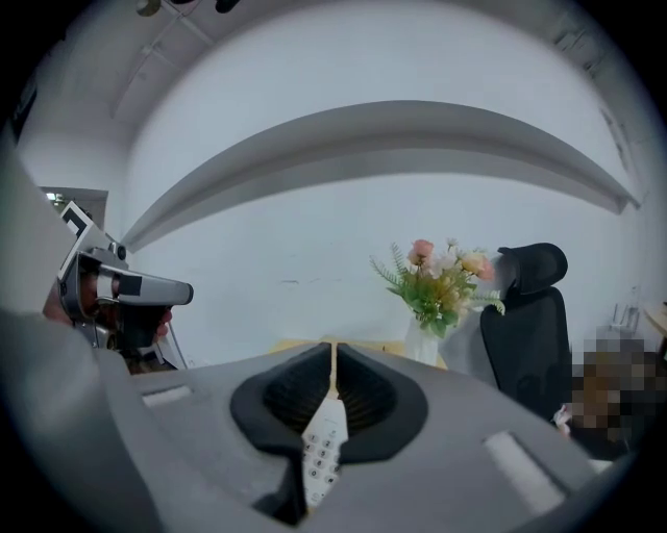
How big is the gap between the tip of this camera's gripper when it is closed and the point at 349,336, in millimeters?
523

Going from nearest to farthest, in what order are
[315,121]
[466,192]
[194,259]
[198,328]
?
[315,121], [466,192], [194,259], [198,328]

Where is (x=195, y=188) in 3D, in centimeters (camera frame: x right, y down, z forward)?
(-73.2, -40.5, 62.0)

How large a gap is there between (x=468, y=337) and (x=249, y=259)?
960 millimetres

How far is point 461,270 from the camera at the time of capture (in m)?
0.204

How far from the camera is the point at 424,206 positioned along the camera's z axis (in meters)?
0.468

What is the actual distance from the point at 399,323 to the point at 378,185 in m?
0.491

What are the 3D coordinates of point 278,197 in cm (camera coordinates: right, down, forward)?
(-21.9, -27.0, 57.3)

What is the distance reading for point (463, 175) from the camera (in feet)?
1.376

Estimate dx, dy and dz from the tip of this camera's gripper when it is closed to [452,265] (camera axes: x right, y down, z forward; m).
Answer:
(0.188, -0.053, 0.102)

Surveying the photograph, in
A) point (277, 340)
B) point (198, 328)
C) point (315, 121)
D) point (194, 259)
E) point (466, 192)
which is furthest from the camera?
point (198, 328)

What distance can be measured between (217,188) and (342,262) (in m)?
0.727

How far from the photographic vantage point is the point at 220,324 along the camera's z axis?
0.739m

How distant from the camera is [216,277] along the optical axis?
0.703 meters

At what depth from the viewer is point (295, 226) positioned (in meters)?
0.573

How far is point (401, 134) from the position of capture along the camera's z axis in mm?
442

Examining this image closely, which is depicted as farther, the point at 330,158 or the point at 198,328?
the point at 198,328

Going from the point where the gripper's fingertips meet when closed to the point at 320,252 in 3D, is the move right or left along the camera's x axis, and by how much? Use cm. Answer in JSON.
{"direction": "left", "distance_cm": 4.4}

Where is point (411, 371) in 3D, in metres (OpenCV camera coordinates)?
(0.039, 0.053, 0.066)

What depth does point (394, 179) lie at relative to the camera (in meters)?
0.477

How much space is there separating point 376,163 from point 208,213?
0.822m

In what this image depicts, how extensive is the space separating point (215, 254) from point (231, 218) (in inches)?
8.48

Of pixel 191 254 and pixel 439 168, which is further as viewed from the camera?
pixel 191 254

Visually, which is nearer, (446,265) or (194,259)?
(446,265)

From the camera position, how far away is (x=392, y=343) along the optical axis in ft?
1.735

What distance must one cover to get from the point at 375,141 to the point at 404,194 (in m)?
0.225

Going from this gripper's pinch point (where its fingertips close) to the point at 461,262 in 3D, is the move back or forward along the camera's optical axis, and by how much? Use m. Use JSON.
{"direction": "forward", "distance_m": 0.098}
